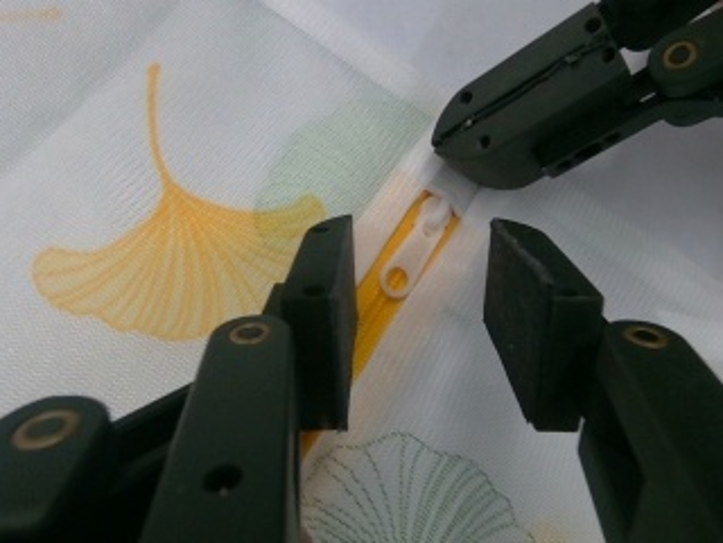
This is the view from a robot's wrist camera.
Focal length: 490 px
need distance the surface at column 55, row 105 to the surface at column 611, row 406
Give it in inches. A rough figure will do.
Roughly 5 inches in a straight line.
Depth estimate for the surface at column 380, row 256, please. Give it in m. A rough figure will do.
0.11 metres or so.
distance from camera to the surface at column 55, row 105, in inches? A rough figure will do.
Its depth is about 4 inches.
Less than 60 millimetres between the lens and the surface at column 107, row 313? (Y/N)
N
